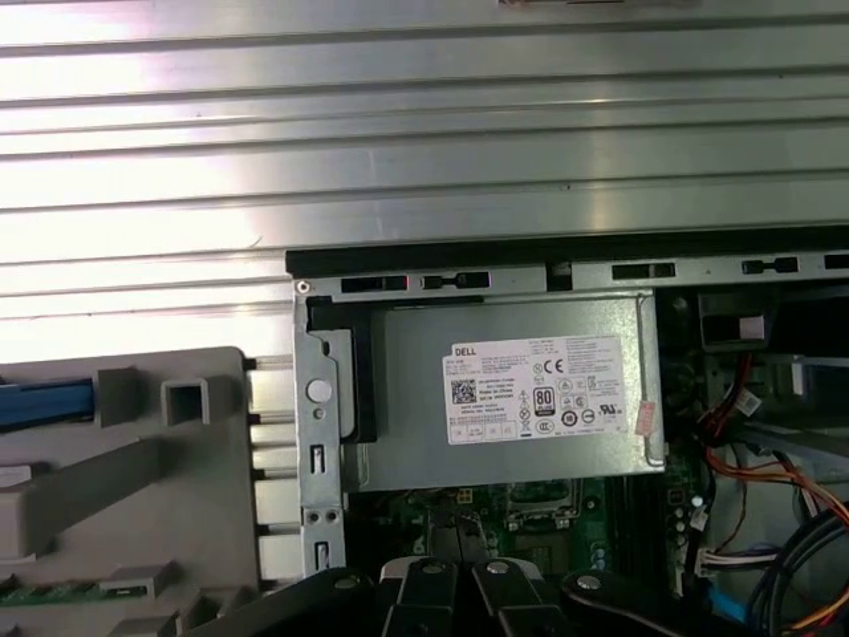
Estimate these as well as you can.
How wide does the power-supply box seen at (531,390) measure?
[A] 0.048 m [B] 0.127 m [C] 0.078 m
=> C
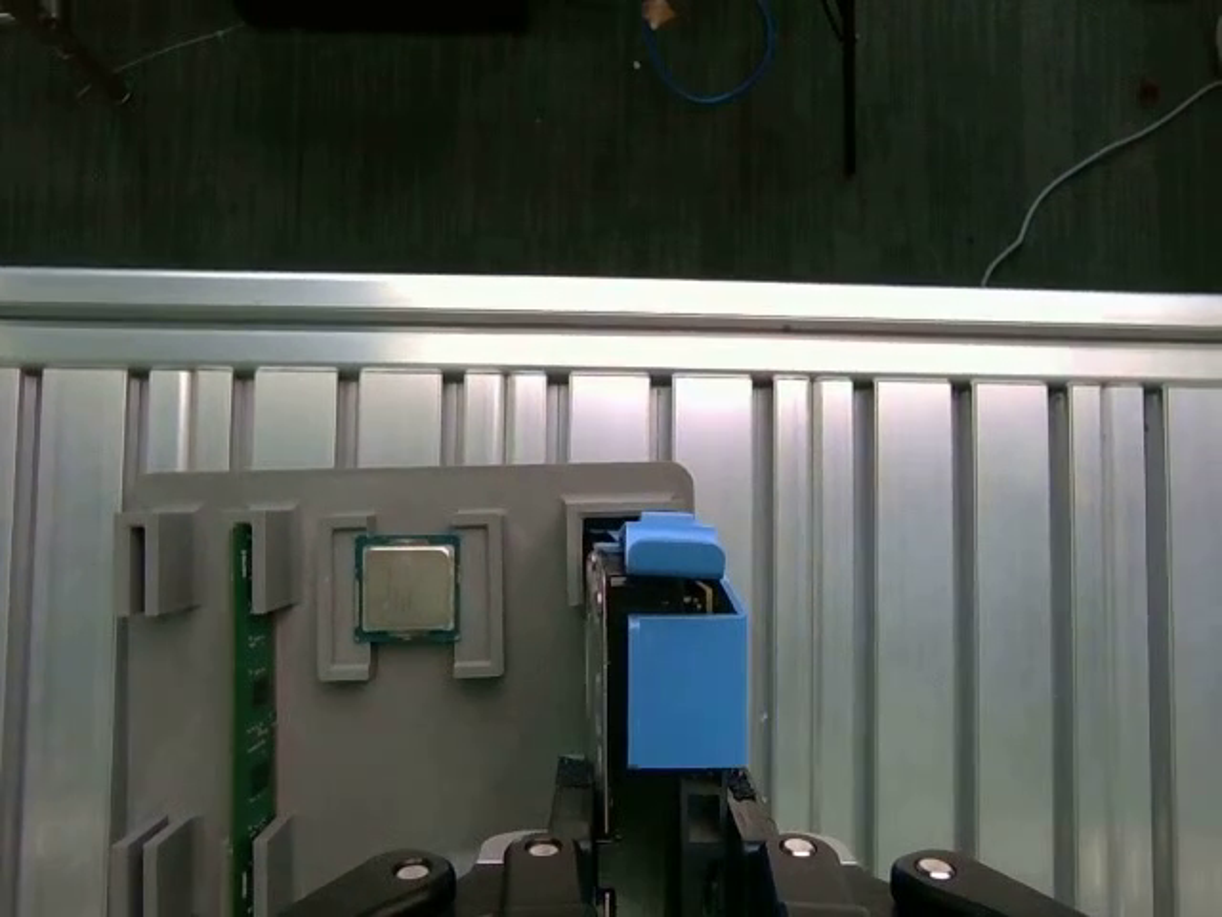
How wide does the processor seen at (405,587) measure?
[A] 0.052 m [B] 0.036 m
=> B
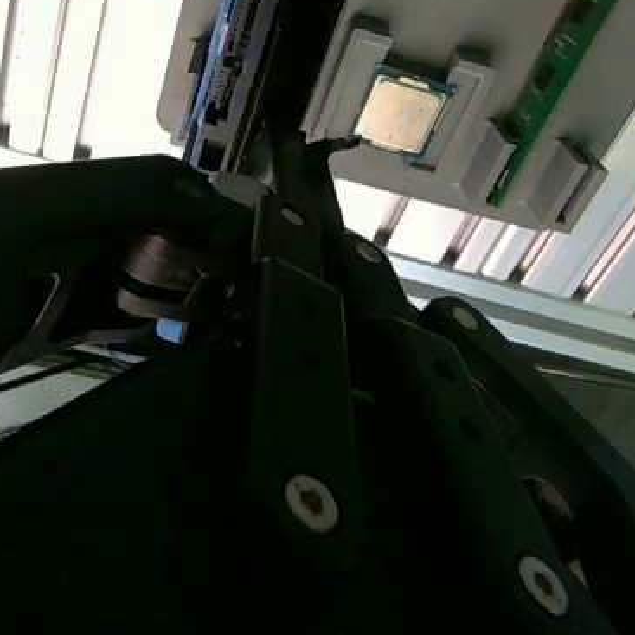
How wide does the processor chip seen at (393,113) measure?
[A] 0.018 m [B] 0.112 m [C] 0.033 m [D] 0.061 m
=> C
